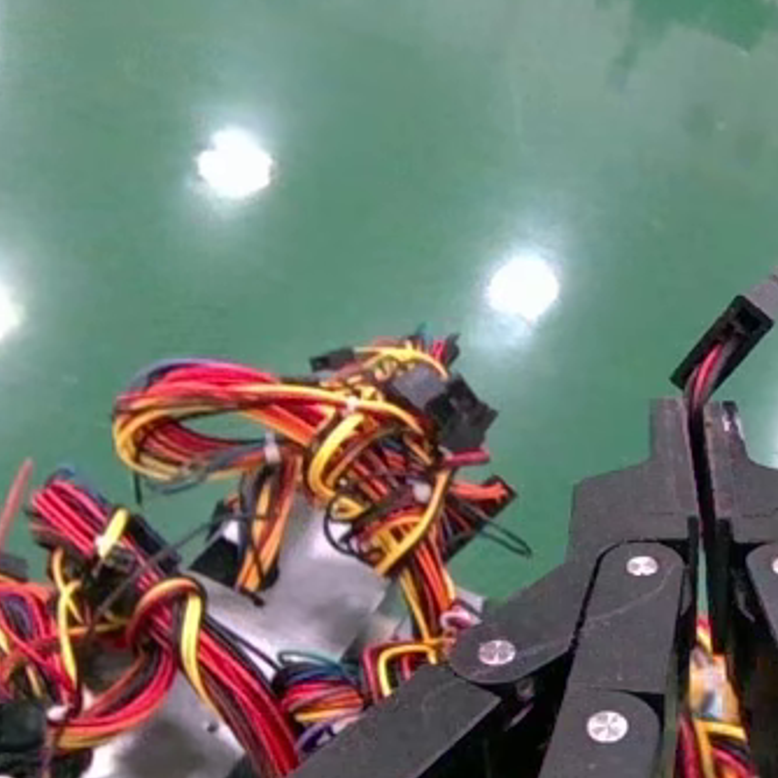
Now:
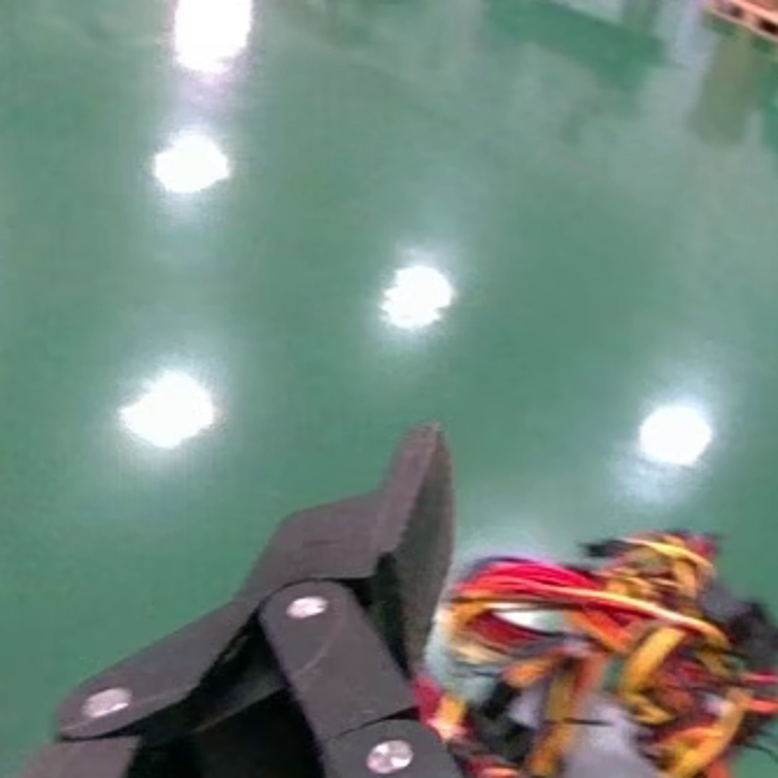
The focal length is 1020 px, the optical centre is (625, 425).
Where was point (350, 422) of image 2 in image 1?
[152, 298]
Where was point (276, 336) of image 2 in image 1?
[56, 212]
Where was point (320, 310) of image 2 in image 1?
[105, 181]
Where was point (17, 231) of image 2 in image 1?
out of view
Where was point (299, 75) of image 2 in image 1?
out of view
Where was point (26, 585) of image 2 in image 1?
out of view
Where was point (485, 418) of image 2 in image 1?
[301, 281]
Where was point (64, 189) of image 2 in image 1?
out of view
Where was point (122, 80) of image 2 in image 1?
out of view
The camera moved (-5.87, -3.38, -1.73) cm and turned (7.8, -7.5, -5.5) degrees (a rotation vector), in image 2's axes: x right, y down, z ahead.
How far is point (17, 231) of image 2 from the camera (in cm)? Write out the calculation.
In image 1: out of view, so can't triangulate
Depth ≈ 198.4 cm
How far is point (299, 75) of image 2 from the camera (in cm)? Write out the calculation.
In image 1: out of view, so can't triangulate
Depth ≈ 293.6 cm
